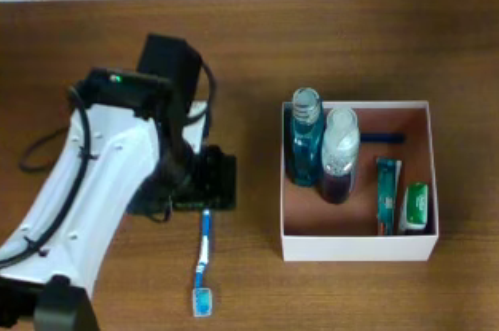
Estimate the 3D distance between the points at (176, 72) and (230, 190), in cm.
15.2
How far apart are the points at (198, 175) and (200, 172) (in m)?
0.006
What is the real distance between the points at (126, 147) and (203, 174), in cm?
21.3
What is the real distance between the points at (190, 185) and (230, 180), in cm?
5.0
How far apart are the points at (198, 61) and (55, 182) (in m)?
0.243
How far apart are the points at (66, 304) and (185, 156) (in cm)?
29.1
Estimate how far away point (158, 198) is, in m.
0.769
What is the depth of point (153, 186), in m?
0.739
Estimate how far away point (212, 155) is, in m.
0.781
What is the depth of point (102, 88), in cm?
60.1
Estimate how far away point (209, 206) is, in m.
0.773
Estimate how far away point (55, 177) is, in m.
0.535
